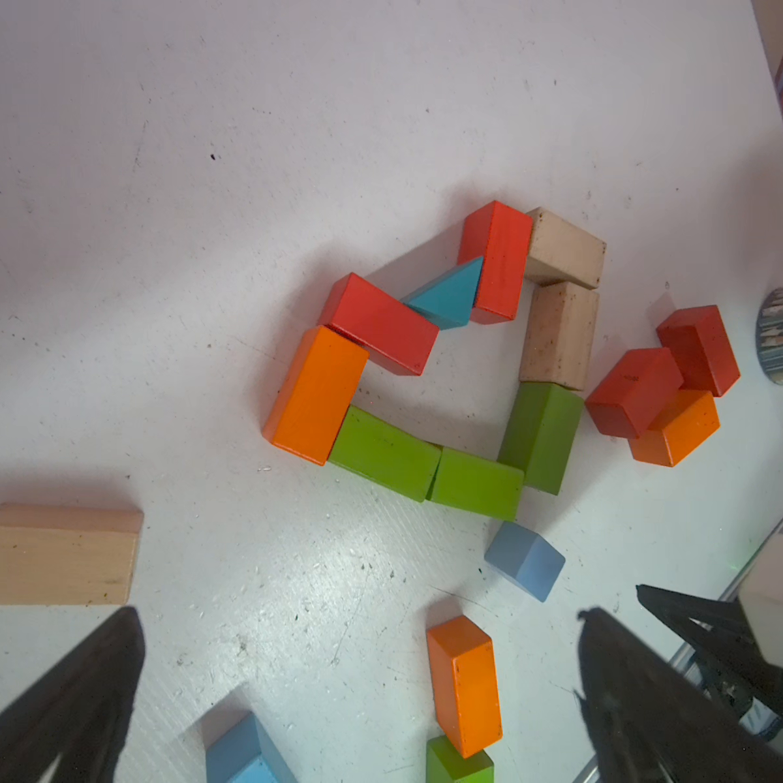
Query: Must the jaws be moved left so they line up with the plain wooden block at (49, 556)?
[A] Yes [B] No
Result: [A]
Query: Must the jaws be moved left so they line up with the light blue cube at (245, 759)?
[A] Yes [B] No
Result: [A]
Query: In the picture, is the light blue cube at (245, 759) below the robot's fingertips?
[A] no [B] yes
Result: [B]
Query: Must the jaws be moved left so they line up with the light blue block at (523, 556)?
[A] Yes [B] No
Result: [B]
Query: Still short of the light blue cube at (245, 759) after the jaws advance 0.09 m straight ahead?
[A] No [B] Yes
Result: [A]
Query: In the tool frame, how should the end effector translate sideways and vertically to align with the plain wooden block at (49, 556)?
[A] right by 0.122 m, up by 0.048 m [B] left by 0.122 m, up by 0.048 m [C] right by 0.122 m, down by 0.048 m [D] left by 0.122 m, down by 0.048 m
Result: [D]
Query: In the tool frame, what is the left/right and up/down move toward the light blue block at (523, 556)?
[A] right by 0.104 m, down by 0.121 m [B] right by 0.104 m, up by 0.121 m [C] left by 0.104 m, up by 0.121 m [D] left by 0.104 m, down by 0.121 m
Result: [A]
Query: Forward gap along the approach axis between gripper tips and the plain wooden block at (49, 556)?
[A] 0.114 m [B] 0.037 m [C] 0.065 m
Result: [C]
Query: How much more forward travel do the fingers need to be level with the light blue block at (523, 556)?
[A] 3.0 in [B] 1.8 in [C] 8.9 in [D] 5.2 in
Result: [D]
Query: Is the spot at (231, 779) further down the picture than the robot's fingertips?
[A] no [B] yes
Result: [B]
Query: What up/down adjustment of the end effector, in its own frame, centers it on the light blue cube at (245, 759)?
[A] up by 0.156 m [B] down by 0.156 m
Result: [B]
